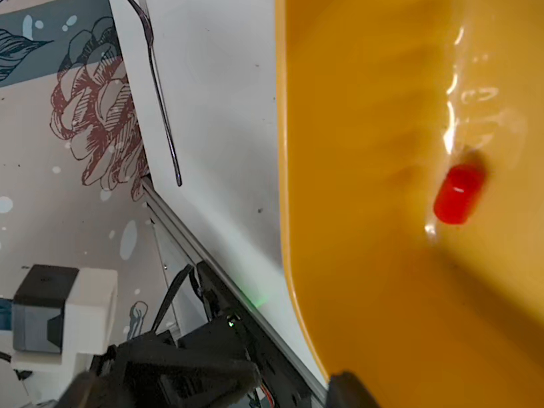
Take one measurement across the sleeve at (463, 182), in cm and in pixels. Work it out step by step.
Actual size: about 2.6 cm
Edge pixels: (445, 223), (477, 154)
Apparent size = sqrt((477 - 445)^2 + (223 - 154)^2) = 76 px
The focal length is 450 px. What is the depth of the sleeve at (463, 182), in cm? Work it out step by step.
Depth = focal length * actual size / apparent size = 450 * 2.6 / 76 = 15.4 cm
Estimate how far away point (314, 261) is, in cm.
16.3
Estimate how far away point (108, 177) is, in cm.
68.7
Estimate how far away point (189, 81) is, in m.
0.379
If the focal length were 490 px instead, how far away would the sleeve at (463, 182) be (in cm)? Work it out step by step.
Depth = focal length * actual size / apparent size = 490 * 2.6 / 76 = 16.8 cm
